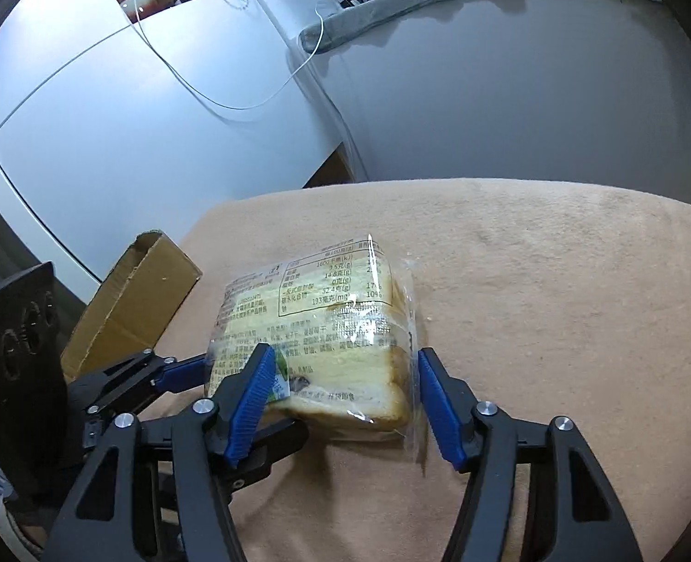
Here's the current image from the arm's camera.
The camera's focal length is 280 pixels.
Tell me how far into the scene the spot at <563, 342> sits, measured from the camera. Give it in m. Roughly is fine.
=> ~0.10 metres
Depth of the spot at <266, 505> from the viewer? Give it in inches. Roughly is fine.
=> ~4 inches
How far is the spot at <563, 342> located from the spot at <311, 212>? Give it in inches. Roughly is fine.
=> ~9 inches
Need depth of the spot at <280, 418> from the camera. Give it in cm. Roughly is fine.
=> ~11 centimetres
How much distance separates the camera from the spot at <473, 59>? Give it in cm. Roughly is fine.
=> ~37 centimetres
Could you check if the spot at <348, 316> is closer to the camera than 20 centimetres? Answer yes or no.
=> yes
